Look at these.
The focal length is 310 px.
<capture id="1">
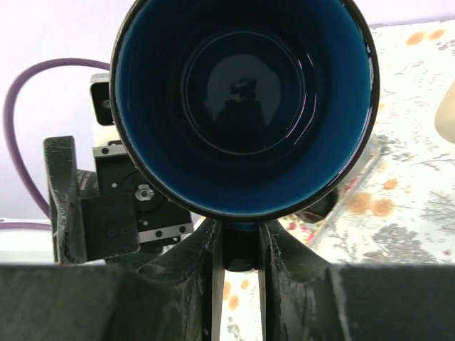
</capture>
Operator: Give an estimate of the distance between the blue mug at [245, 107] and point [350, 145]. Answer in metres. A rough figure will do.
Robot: 0.06m
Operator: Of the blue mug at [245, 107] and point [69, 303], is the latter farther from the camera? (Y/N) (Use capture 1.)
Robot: N
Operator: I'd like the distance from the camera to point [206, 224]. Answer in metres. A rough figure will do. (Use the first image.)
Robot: 0.11m
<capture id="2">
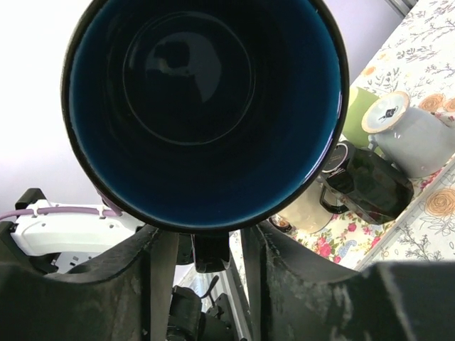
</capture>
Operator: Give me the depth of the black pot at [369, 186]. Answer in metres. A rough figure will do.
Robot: 0.41m
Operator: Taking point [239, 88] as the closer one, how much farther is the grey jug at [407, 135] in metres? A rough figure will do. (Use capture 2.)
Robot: 0.25m
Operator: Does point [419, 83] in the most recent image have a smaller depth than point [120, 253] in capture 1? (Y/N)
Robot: N
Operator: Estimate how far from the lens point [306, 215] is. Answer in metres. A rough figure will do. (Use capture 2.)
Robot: 0.52m
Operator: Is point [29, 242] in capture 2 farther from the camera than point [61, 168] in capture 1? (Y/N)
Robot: Y
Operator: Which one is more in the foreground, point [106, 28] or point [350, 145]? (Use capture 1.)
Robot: Point [350, 145]
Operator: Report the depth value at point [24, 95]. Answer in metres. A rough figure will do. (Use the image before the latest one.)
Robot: 0.66m
